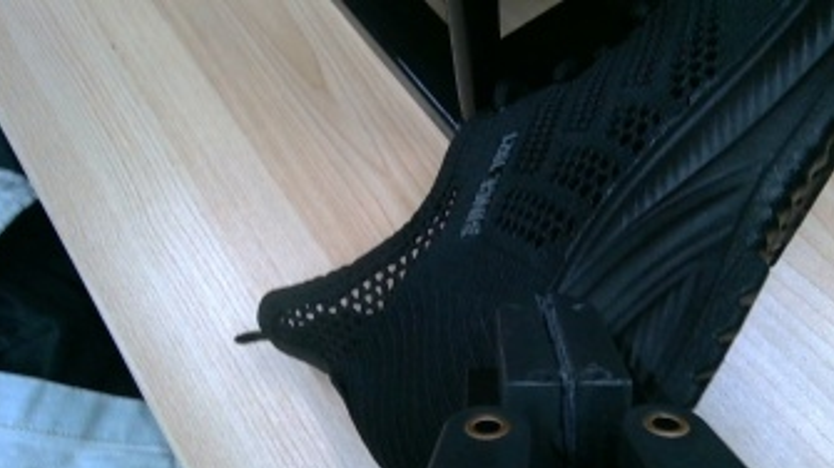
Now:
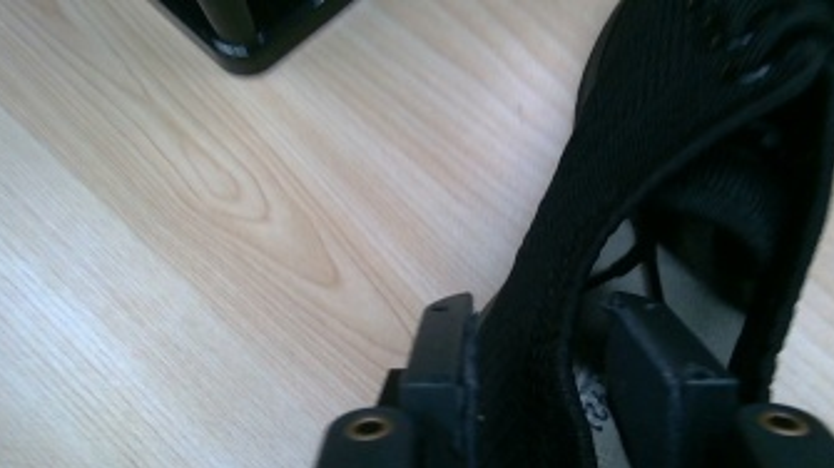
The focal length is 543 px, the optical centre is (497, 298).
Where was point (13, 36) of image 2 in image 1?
[286, 106]
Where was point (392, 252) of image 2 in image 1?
hidden
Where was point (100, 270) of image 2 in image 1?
hidden
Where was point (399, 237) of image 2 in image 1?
hidden
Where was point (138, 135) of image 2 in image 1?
[373, 206]
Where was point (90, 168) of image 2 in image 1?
[328, 232]
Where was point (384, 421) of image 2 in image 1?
on the gripper
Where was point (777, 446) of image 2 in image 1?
on the gripper
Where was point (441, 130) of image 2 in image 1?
hidden
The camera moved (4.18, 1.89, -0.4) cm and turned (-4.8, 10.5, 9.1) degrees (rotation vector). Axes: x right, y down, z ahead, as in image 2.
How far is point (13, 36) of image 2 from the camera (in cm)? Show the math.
In image 1: (286, 106)
Lens distortion: small
With the camera's turn undone = (286, 106) rotated by (4.8, -10.5, -9.1) degrees = (115, 80)
Shift in x = 115 - 13 = 102 px
Pixels from centre = 115 - 497 = -382 px
Depth = (focal length × move right - pixels from centre × move ahead) / shift = (543 × 4.18 - (-382) × (-0.4)) / 102 = (2269.74 - 152.8) / 102 = 2116.94 / 102 = 20.8 cm
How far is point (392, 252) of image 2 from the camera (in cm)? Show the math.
In image 1: hidden, so can't triangulate
Estimated depth ≈ 20.2 cm
